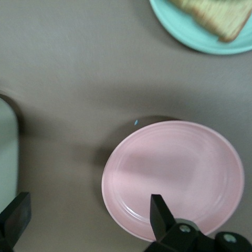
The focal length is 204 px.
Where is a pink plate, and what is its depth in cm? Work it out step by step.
Position in the image: (172, 179)
Endpoints: (101, 188), (243, 171)
Apparent size = √((243 - 101)² + (188 - 171)²) = 143 px
True size ≈ 21.0 cm
Depth = focal length × true size / apparent size = 204 × 21.0 / 143 = 30.0 cm
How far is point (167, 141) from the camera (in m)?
0.299
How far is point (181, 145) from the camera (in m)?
0.300
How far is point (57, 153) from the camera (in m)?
0.316
